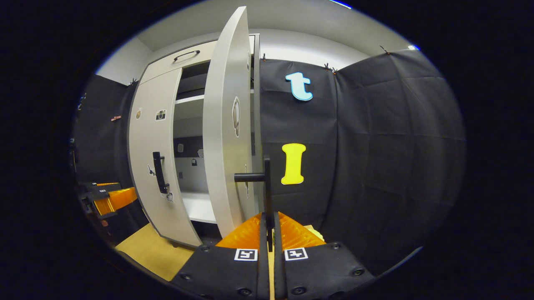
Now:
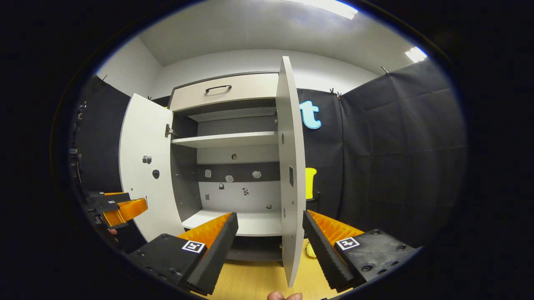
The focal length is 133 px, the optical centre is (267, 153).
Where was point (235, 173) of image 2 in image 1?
hidden
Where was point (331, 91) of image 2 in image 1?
[325, 65]
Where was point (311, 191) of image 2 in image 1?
[299, 172]
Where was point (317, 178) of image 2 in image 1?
[306, 157]
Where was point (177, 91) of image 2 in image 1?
[149, 66]
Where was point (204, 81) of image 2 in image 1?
[176, 52]
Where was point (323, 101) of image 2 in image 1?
[315, 75]
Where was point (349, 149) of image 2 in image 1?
[344, 127]
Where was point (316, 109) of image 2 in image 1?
[307, 81]
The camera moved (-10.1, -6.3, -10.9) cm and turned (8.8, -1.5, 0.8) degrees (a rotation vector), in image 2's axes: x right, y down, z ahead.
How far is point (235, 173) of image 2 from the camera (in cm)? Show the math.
Match in image 1: hidden, so can't triangulate
Depth by eye ≈ 76.9 cm
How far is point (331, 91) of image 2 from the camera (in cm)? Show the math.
Match in image 1: (325, 65)
Lens distortion: too large to triangulate
Depth by eye ≈ 116.9 cm
